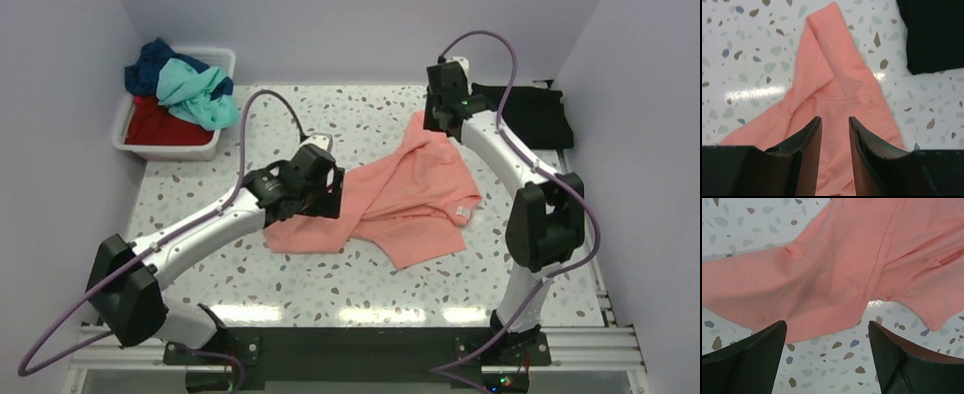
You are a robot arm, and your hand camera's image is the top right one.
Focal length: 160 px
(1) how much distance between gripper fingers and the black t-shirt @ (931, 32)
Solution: Around 24.5 centimetres
